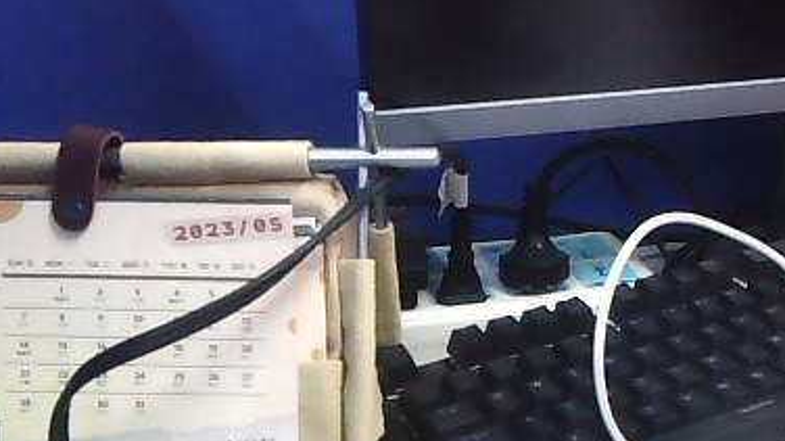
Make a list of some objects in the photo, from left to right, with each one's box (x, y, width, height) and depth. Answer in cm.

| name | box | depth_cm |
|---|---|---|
| white power strip | [403, 232, 253, 98] | 55.1 |
| black cable | [534, 136, 174, 73] | 57.0 |

